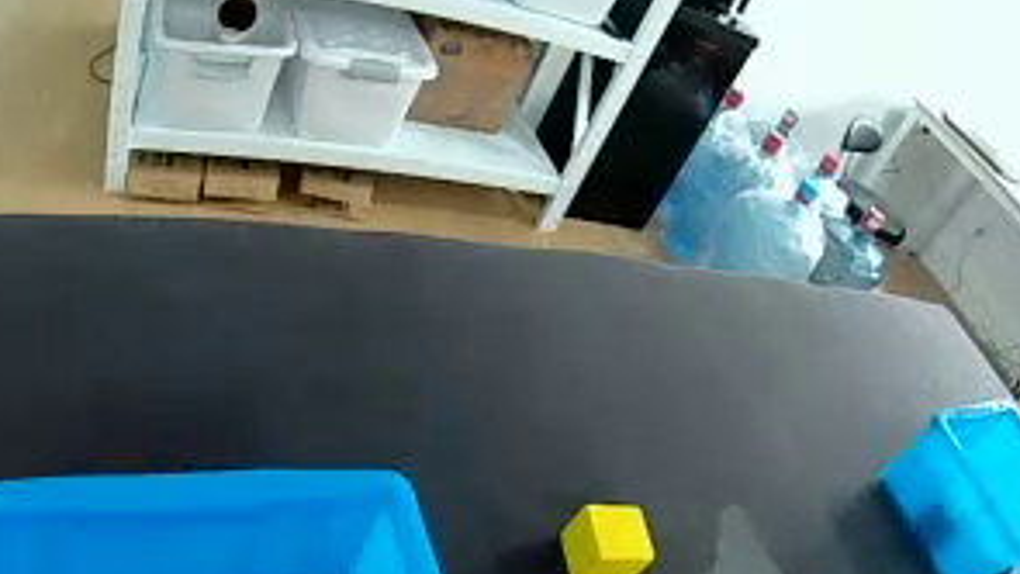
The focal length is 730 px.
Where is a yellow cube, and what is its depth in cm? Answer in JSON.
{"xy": [606, 537], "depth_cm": 32.7}
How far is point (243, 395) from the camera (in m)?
0.335
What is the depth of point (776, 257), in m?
1.718
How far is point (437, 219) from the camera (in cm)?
173.6
